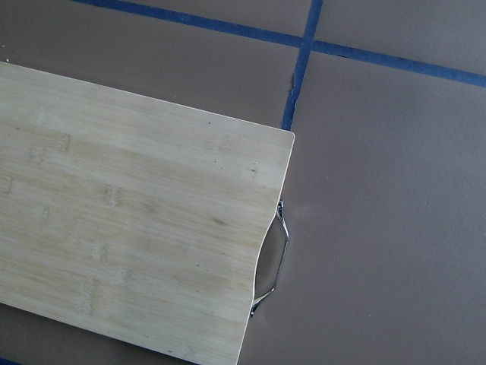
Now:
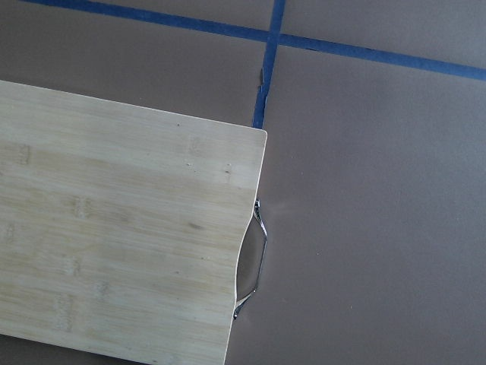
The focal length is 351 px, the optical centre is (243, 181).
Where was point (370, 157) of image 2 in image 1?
[396, 165]
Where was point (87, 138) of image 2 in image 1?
[123, 130]
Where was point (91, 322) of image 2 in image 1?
[113, 308]
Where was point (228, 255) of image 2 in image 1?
[249, 252]
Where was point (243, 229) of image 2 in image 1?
[265, 227]
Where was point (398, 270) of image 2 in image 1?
[420, 281]
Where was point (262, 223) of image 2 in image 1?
[284, 223]
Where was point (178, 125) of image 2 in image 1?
[209, 122]
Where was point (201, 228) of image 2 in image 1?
[224, 224]
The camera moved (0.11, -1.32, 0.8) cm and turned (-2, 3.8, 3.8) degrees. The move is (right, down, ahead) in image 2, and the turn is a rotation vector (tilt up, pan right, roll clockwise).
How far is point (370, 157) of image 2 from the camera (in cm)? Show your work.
In image 1: (396, 165)
Lens distortion: small
Without the rotation = (396, 165) rotated by (2, -3.8, -3.8) degrees = (368, 144)
Parallax in y = 144 - 157 = -13 px
Pixels from centre = 144 - 181 = -37 px
Depth = (focal length * move down - pixels from centre * move ahead) / parallax = (351 * (-1.32) - (-37) * 0.8) / (-13) = (-463.32 - (-29.6)) / (-13) = -433.72 / (-13) = 33.4 cm
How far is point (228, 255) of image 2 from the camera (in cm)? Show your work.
In image 1: (249, 252)
Lens distortion: small
Without the rotation = (249, 252) rotated by (2, -3.8, -3.8) degrees = (230, 240)
Parallax in y = 240 - 255 = -15 px
Pixels from centre = 240 - 181 = 59 px
Depth = (focal length * move down - pixels from centre * move ahead) / parallax = (351 * (-1.32) - 59 * 0.8) / (-15) = (-463.32 - 47.2) / (-15) = -510.52 / (-15) = 34.0 cm
